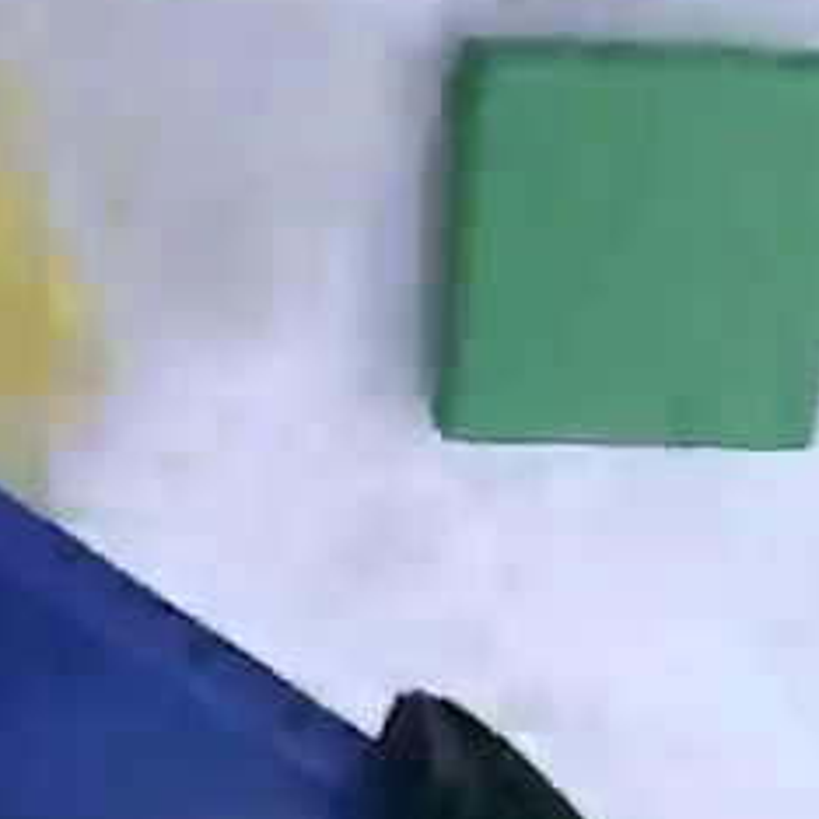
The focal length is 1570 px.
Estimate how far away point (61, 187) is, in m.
0.149
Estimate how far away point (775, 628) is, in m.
0.163
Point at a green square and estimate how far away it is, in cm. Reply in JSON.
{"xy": [645, 194], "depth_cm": 14.6}
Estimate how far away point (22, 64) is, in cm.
14.5
